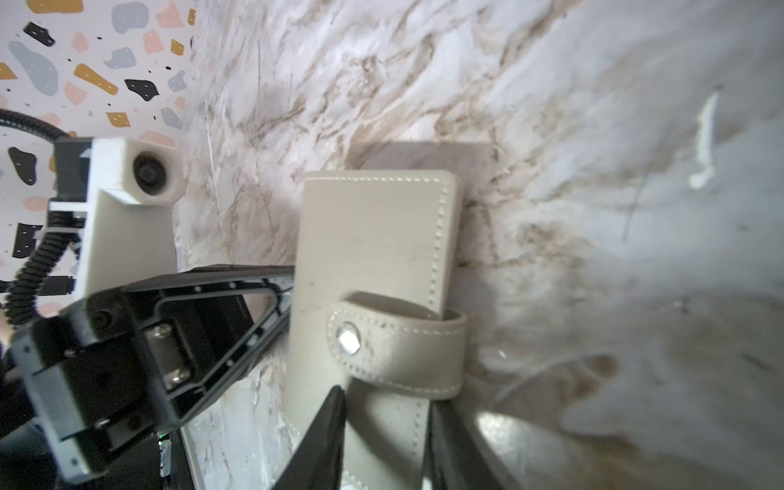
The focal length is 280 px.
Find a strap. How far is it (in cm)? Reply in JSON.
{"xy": [401, 353], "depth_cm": 7.6}
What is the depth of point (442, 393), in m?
0.08
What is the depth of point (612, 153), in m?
0.07
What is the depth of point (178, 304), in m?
0.13
